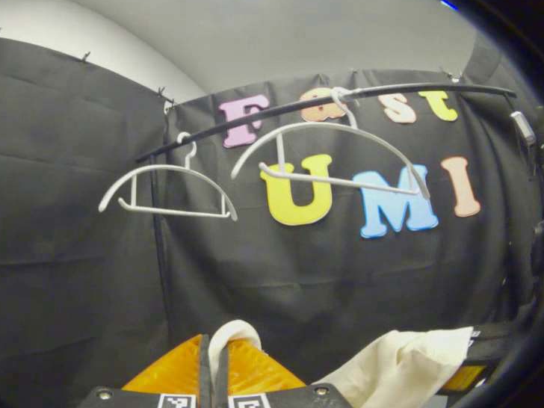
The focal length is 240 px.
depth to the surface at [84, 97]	76.4 cm
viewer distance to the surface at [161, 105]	133.0 cm
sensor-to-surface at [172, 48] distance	213.0 cm
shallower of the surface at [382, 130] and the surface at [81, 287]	The surface at [81, 287]
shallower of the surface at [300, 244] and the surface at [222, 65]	The surface at [300, 244]
